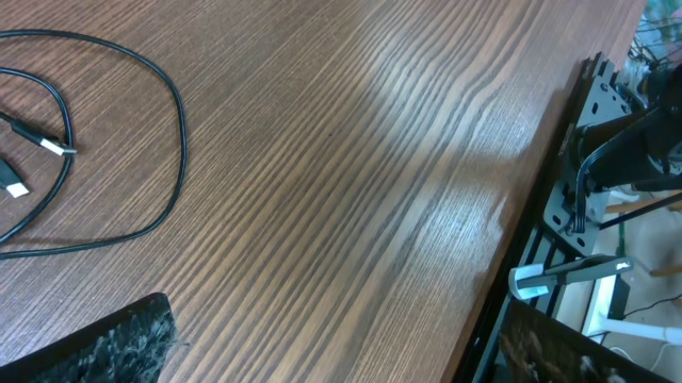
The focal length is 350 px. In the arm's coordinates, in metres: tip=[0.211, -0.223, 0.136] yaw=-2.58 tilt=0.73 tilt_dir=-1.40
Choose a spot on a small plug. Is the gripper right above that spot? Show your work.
Small plug: at (13, 185)
Going straight down, the gripper lands at: (266, 284)
Gap right in the image ≈ -0.146 m
Gap up in the image ≈ 0.055 m
Image right, in the arm's axes = (cos(yaw), sin(yaw)) = (cos(-2.58), sin(-2.58)) = (-0.846, -0.533)
Image up, in the arm's axes = (-sin(yaw), cos(yaw)) = (0.533, -0.846)
Move = gap right × image right + gap up × image up = -0.146 × (-0.846, -0.533) + 0.055 × (0.533, -0.846) = (0.153, 0.031) m
New position = tip + move = (0.211, -0.223) + (0.153, 0.031) = (0.364, -0.192) m
Length of the move = √(0.153² + 0.031²) = 0.156 m
Lined up (within 0.02 m)? 0.156 ≥ 0.02, so no
